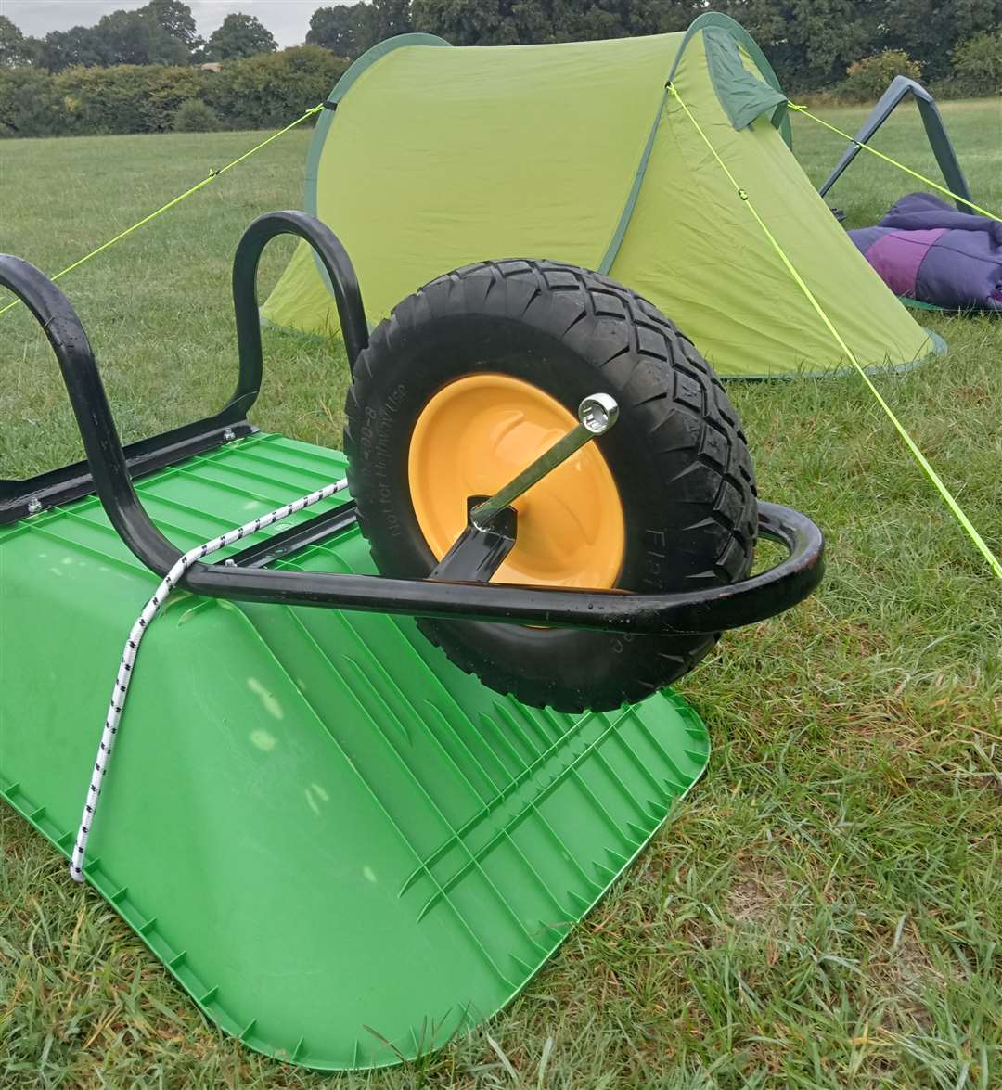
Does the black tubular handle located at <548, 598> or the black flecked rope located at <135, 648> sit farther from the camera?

Ranking the black tubular handle located at <548, 598> and the black flecked rope located at <135, 648> by depth, the farther comes out as the black flecked rope.

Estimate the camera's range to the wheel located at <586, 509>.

The wheel located at <586, 509> lies at roughly 121.0 centimetres from the camera.

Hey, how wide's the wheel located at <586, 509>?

The estimated width of the wheel located at <586, 509> is 37.0 centimetres.

